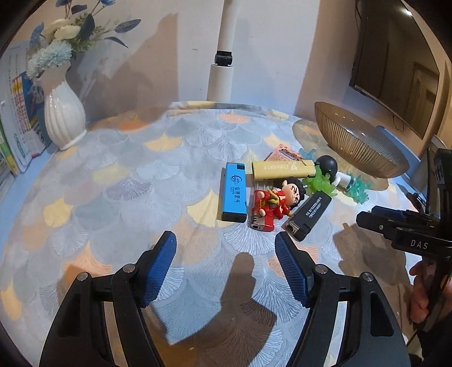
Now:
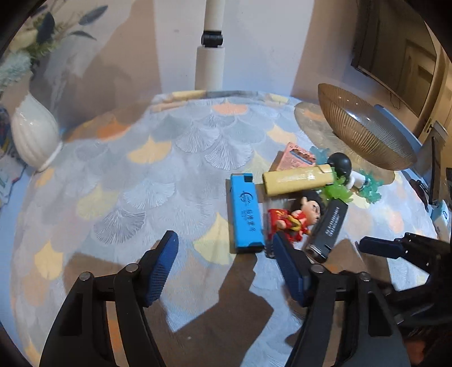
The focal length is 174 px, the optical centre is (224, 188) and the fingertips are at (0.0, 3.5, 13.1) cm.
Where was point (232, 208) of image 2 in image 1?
[224, 186]
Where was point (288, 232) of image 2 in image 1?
[267, 204]
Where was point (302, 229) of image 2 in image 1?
[282, 206]
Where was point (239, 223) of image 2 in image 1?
[227, 195]
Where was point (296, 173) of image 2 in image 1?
[280, 164]
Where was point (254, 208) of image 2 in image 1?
[242, 187]
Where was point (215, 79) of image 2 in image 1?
[224, 93]
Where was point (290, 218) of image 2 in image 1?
[269, 192]
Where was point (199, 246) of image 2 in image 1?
[191, 210]
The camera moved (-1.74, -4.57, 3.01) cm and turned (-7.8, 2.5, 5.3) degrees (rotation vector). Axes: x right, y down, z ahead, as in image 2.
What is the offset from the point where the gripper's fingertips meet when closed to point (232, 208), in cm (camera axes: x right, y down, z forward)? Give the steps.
Same point in image 1: (224, 186)
Lens distortion: small
With the camera's turn undone = (224, 186) rotated by (7.8, -2.5, -5.3) degrees = (215, 163)
Disparity in y = 163 - 208 = -45 px
Pixels from centre = 163 - 188 = -25 px
Depth = (focal length * move down - pixels from centre * move ahead) / disparity = (174 * (-4.57) - (-25) * 3.01) / (-45) = (-795.18 - (-75.25)) / (-45) = -719.93 / (-45) = 16.0 cm
Right of the camera = (x - centre x) * depth / focal length = (232 - 224) * 16.0 / 174 = 0.7 cm
Down from the camera = (y - centre y) * depth / focal length = (208 - 188) * 16.0 / 174 = 1.8 cm
Offset = (right, down, depth) - fingertips = (0.7, 1.8, 16.0) - (0.0, 3.5, 13.1) = (0.7, -1.7, 2.9) cm
Is that point where the fingertips would close? no
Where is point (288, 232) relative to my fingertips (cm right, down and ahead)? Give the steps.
Same point in image 1: (267, 204)
Lens distortion: small
With the camera's turn undone = (267, 204) rotated by (7.8, -2.5, -5.3) degrees = (259, 177)
Disparity in y = 177 - 232 = -55 px
Pixels from centre = 177 - 188 = -11 px
Depth = (focal length * move down - pixels from centre * move ahead) / disparity = (174 * (-4.57) - (-11) * 3.01) / (-55) = (-795.18 - (-33.11)) / (-55) = -762.07 / (-55) = 13.9 cm
Right of the camera ≈ 5.5 cm
Down from the camera ≈ 3.7 cm
Offset = (right, down, depth) - fingertips = (5.5, 3.7, 13.9) - (0.0, 3.5, 13.1) = (5.5, 0.2, 0.8) cm
Is that point where the fingertips would close? no
